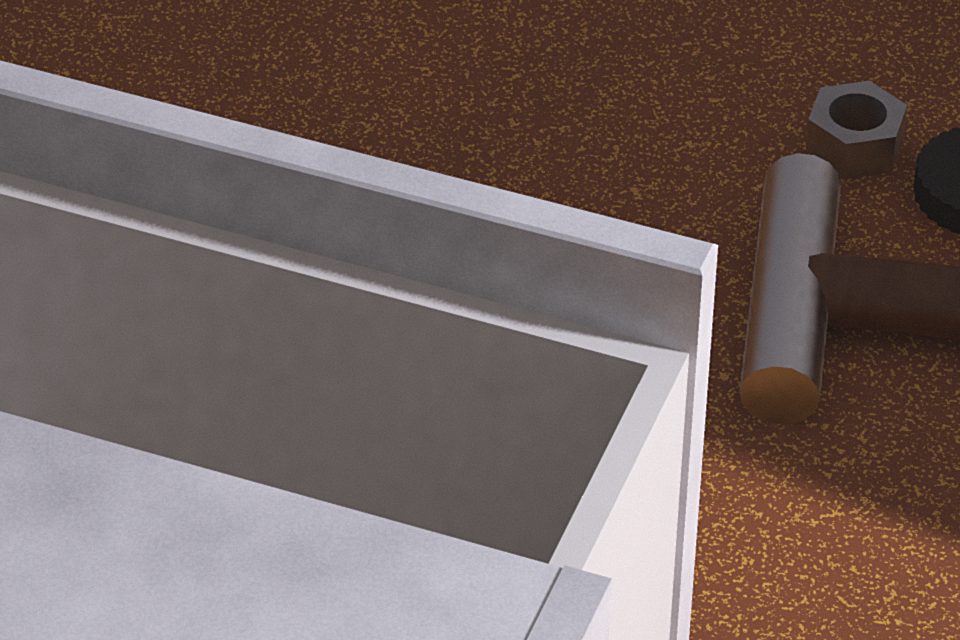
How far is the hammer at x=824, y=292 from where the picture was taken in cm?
roughly 149 centimetres

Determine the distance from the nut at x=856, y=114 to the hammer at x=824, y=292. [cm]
roughly 11 centimetres

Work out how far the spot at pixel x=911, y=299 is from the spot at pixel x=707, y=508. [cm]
roughly 11 centimetres

